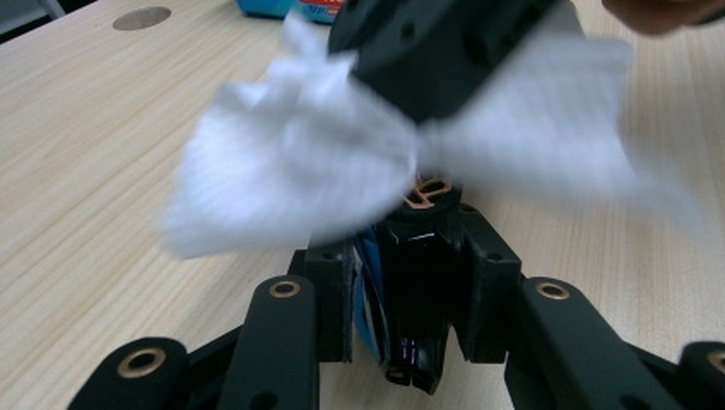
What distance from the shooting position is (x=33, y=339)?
0.14 m

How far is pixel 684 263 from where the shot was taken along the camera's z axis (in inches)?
5.38

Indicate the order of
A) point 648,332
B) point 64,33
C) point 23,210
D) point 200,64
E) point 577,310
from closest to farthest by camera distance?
1. point 577,310
2. point 648,332
3. point 23,210
4. point 200,64
5. point 64,33

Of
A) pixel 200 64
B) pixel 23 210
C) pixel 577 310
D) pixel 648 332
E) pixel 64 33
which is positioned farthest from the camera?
pixel 64 33

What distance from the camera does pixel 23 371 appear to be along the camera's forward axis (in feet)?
0.42

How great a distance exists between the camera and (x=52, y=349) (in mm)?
132

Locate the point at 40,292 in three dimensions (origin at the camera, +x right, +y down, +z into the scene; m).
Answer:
(-0.129, 0.035, 0.147)

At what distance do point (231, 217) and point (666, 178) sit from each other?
0.18m

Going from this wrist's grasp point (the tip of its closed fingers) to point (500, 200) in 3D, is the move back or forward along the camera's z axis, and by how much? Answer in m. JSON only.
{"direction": "forward", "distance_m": 0.049}

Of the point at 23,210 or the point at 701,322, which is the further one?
the point at 23,210

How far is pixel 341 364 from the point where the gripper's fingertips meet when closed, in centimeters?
4.7

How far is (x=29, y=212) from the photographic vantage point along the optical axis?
0.18 m

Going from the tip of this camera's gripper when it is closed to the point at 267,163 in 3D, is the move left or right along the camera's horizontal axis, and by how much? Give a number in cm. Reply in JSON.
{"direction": "left", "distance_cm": 3.0}

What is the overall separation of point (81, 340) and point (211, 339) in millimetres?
49

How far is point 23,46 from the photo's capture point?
0.998 ft

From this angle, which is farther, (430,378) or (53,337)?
(53,337)

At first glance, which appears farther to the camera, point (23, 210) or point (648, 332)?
point (23, 210)

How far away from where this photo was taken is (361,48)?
0.235 feet

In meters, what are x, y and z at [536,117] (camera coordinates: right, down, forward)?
(0.034, -0.017, 0.073)

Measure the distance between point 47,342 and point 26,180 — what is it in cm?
10.6

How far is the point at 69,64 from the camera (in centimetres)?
27.8

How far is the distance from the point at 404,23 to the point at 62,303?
0.16 meters

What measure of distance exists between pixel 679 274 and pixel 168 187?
0.22 metres

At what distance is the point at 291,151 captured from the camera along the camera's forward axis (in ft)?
0.25

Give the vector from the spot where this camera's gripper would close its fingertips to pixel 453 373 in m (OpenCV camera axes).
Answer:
(0.019, 0.046, 0.004)

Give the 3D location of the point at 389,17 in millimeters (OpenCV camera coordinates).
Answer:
(5, -37, 72)

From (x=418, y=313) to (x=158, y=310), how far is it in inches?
4.23
